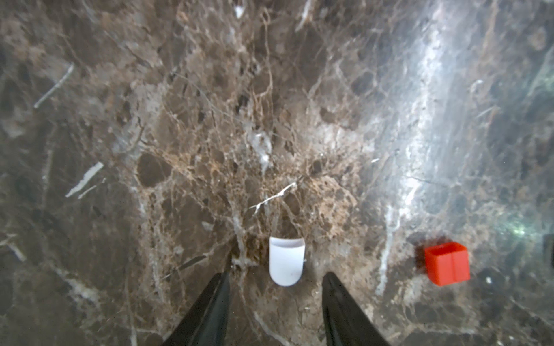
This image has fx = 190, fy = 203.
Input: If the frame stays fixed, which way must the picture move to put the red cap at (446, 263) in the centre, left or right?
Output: Left
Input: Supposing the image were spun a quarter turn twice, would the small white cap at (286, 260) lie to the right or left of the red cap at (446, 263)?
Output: Right
